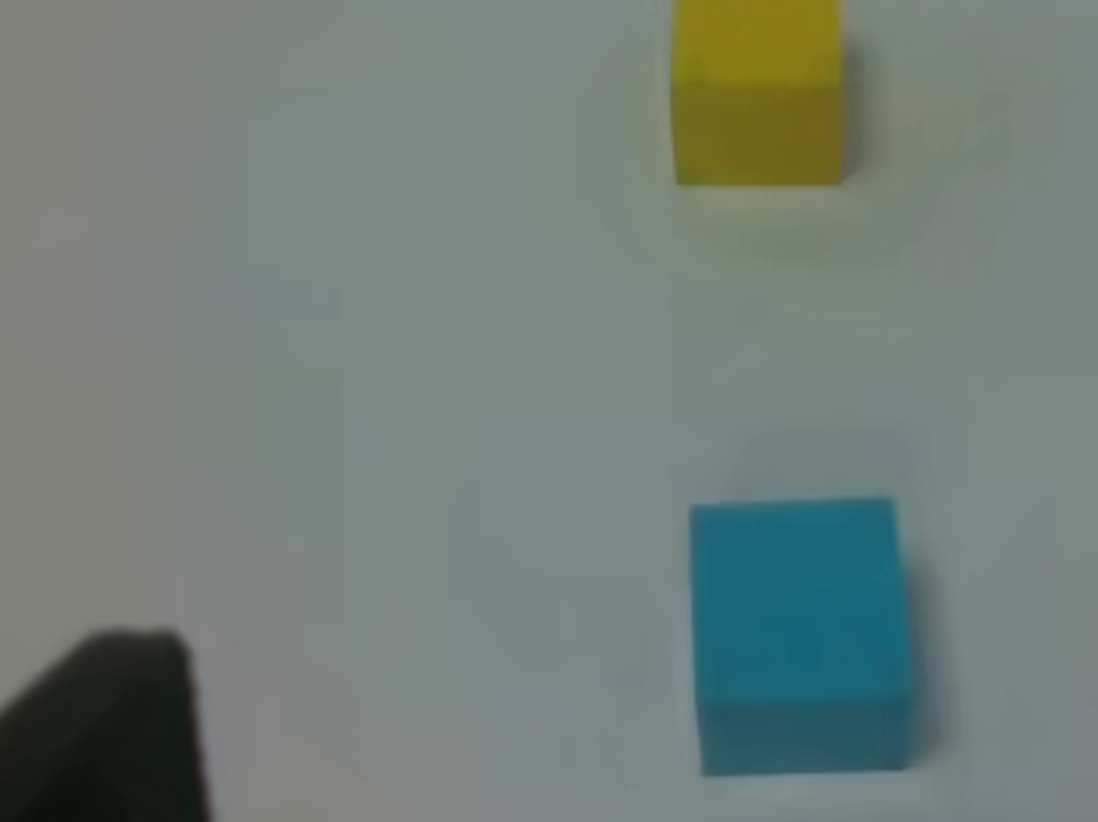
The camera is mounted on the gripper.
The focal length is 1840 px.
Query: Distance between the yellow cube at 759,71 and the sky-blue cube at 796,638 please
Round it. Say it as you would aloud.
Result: fourteen centimetres
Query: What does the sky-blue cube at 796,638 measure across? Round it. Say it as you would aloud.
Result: four centimetres
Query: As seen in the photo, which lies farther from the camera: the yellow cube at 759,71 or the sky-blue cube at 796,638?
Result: the yellow cube
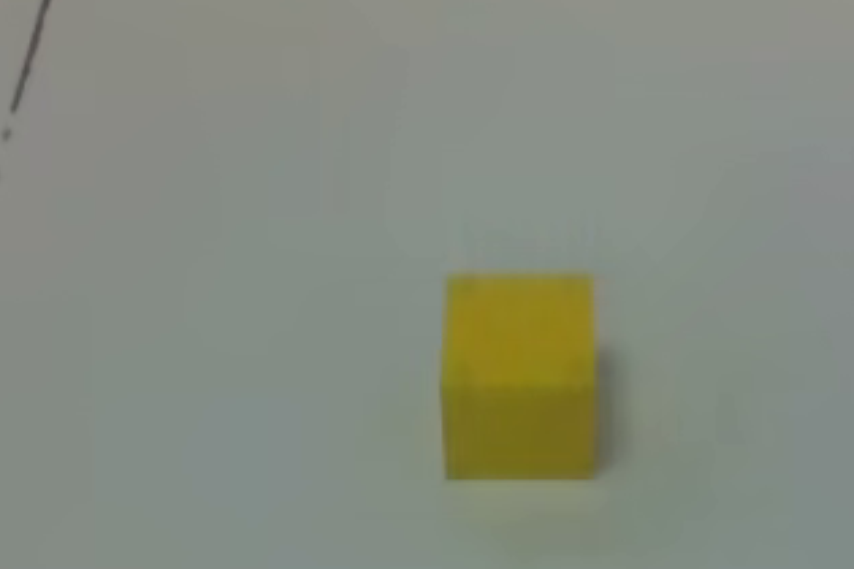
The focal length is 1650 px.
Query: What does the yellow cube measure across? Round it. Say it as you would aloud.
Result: four centimetres
